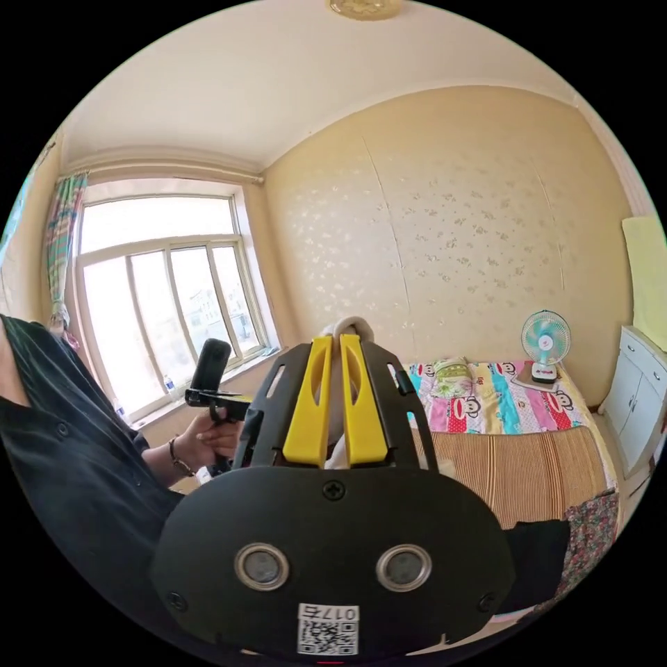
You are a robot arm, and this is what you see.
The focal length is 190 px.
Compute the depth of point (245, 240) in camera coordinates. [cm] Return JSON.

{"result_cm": 187.3}

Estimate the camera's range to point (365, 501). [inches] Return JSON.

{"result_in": 1.6}

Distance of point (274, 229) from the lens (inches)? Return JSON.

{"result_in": 78.4}

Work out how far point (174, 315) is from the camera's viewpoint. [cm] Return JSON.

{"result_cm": 137.7}

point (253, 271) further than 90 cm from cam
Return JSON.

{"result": true}

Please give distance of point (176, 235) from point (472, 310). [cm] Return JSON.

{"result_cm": 269.1}

